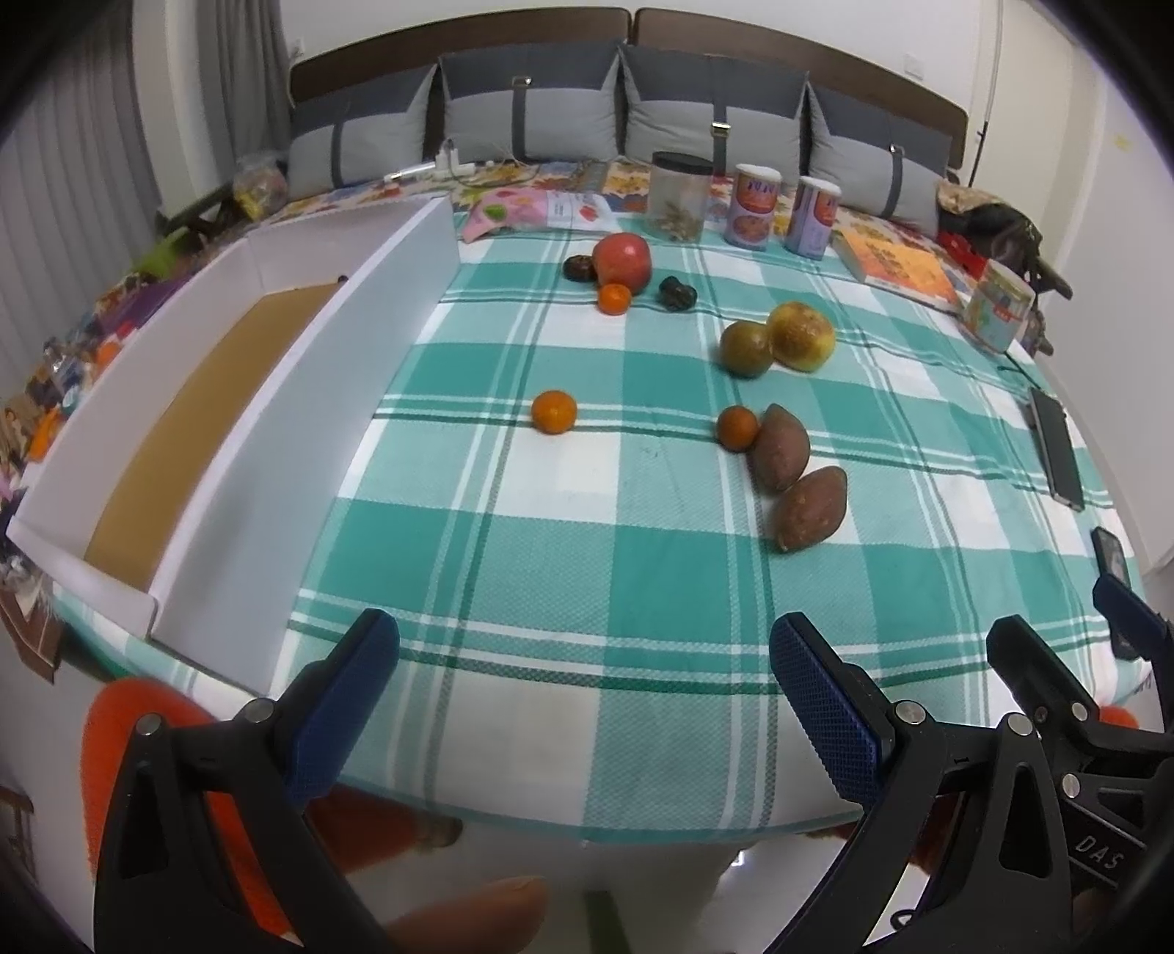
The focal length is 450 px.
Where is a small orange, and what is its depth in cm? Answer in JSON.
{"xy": [552, 412], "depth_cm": 30.7}
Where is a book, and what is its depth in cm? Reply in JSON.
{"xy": [890, 266], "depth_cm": 51.2}
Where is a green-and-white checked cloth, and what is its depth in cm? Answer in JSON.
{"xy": [585, 591], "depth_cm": 24.8}
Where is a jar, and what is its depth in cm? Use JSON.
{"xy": [679, 183], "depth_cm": 47.9}
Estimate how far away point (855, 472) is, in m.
0.301
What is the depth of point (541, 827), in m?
0.174
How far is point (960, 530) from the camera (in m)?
0.267
